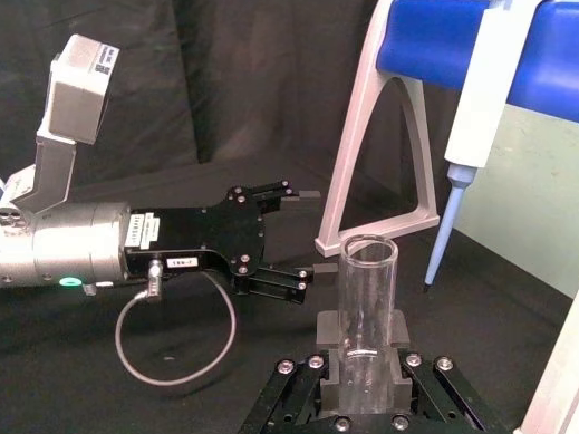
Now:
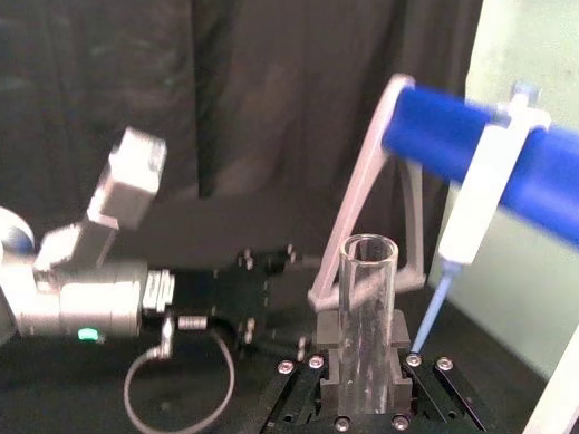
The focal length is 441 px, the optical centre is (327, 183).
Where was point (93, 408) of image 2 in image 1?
[92, 366]
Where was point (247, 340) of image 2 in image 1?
[241, 273]
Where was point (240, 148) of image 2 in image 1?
[235, 108]
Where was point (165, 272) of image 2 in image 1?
[150, 214]
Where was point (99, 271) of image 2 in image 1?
[74, 213]
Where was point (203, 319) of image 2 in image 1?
[194, 259]
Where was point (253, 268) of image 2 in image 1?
[245, 201]
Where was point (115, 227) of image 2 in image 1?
[72, 143]
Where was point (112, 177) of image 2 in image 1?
[54, 82]
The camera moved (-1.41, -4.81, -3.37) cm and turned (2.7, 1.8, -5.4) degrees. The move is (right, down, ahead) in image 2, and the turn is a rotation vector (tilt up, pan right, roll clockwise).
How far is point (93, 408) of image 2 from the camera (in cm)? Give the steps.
Match in image 1: (92, 366)
Lens distortion: small
Without the rotation = (92, 366) rotated by (-2.7, -1.8, 5.4) degrees = (51, 370)
Disparity in x = 51 - 93 = -42 px
Pixels from centre = 51 - 327 = -276 px
Depth = (focal length * move right - pixels from centre * move ahead) / disparity = (441 * (-1.41) - (-276) * (-3.37)) / (-42) = (-621.81 - 930.12) / (-42) = -1551.93 / (-42) = 37.0 cm
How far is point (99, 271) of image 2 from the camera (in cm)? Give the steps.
Match in image 1: (74, 213)
Lens distortion: small
Without the rotation = (74, 213) rotated by (-2.7, -1.8, 5.4) degrees = (52, 210)
Disparity in y = 210 - 271 = -61 px
Pixels from centre = 210 - 183 = 27 px
Depth = (focal length * move down - pixels from centre * move ahead) / disparity = (441 * (-4.81) - 27 * (-3.37)) / (-61) = (-2121.21 - (-90.99)) / (-61) = -2030.22 / (-61) = 33.3 cm
